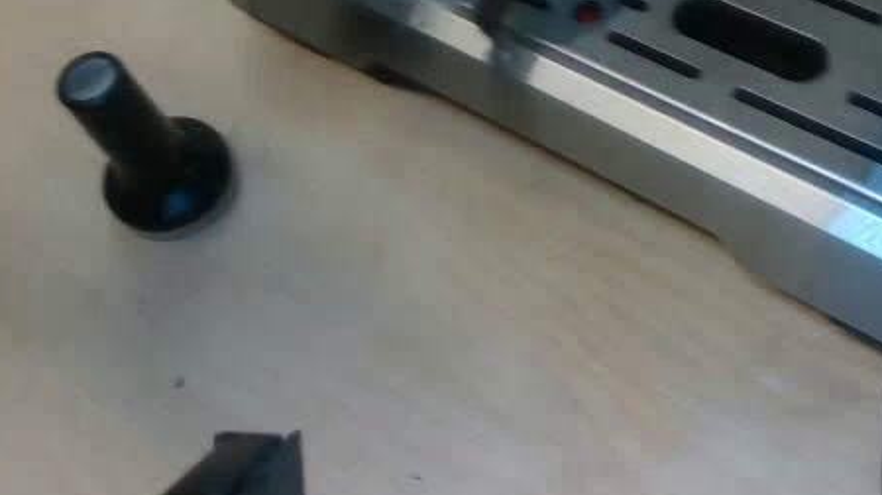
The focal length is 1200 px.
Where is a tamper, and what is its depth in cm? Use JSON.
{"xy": [144, 152], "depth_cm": 43.5}
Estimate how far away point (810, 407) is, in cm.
39.6
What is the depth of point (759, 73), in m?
0.396
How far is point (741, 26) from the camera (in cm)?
41.2
